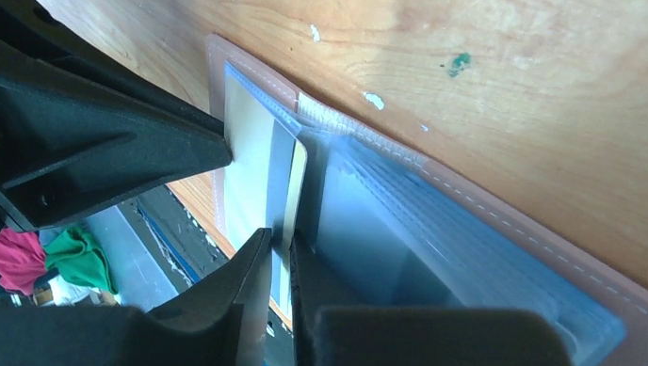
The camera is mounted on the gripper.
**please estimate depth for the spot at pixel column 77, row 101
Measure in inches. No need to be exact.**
5 in

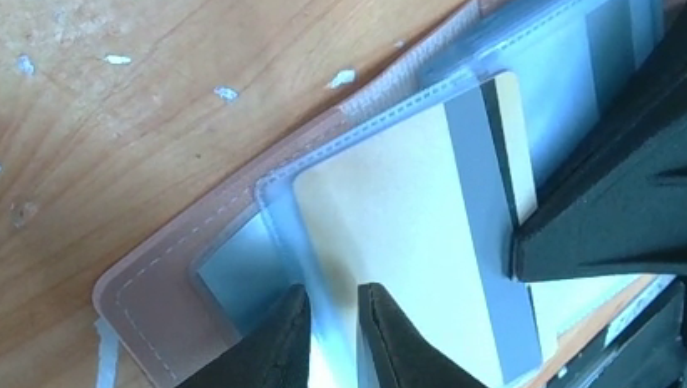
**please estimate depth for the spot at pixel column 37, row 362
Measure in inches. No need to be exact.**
5 in

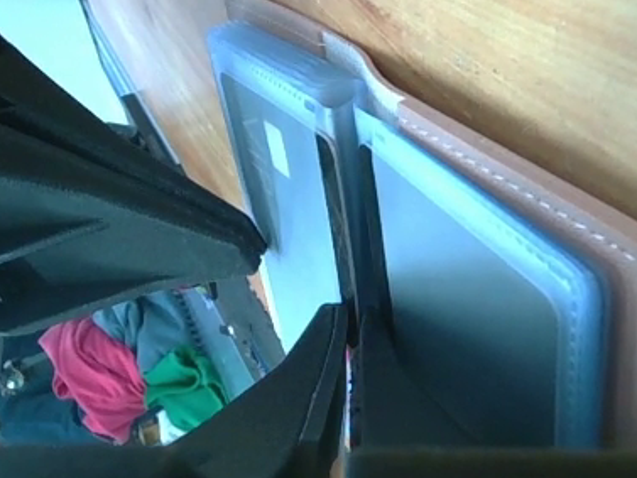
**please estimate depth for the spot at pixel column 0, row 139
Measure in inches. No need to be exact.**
7 in

